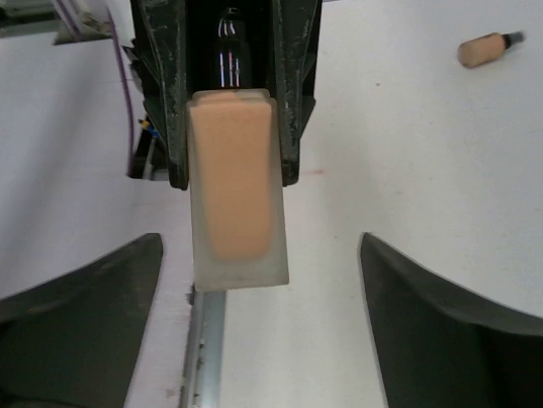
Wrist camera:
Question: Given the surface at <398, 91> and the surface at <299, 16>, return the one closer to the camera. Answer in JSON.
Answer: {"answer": "surface at <299, 16>"}

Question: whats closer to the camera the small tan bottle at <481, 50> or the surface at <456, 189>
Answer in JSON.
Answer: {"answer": "surface at <456, 189>"}

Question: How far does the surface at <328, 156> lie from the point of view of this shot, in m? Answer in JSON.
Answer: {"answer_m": 0.524}

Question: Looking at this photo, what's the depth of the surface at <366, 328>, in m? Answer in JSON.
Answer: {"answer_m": 0.391}

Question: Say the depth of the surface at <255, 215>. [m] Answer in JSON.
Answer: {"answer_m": 0.136}

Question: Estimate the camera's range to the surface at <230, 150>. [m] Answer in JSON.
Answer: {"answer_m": 0.134}

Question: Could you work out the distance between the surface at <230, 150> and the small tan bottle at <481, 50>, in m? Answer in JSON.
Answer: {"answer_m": 0.566}

